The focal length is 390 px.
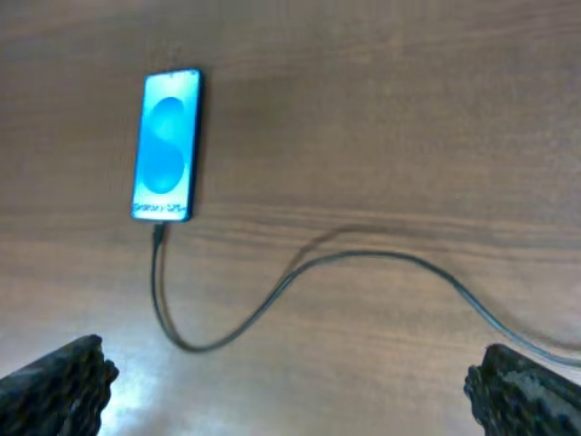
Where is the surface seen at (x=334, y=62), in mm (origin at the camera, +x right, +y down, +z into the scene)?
(41, -143, 360)

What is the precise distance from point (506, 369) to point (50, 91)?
1.920 feet

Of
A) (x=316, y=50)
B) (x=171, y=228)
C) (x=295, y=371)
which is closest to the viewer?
(x=295, y=371)

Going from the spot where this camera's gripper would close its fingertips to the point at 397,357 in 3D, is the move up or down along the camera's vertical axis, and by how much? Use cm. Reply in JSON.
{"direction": "down", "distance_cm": 7.8}

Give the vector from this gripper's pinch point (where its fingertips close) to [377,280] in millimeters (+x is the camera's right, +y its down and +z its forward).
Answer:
(71, 17, 232)

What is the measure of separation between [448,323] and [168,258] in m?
0.273

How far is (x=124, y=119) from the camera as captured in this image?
0.451 m

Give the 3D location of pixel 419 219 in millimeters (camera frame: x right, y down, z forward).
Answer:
(105, 2, 318)

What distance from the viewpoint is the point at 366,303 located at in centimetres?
32.8

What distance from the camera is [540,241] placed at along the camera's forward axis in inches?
11.20

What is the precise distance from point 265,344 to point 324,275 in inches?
3.35

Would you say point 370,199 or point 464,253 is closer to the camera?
point 464,253

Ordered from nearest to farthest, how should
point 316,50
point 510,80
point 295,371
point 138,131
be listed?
point 510,80 < point 295,371 < point 316,50 < point 138,131

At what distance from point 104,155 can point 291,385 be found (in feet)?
1.076

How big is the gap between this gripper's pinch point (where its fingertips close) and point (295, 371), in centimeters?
27.0

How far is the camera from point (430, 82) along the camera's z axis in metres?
0.325

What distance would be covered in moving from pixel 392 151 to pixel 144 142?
0.262 meters

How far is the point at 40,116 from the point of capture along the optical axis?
0.506 metres

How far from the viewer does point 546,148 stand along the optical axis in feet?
0.946

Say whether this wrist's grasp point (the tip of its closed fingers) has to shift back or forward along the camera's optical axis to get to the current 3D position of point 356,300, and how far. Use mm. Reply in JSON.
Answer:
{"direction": "forward", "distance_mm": 237}

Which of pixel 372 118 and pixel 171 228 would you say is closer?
pixel 372 118

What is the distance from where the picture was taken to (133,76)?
452 mm

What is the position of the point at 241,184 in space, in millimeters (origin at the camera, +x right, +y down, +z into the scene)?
(-47, -32, 384)

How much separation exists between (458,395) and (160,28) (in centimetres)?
46.9

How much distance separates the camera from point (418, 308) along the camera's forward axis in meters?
0.312

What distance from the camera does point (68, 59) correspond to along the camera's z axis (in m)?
0.498
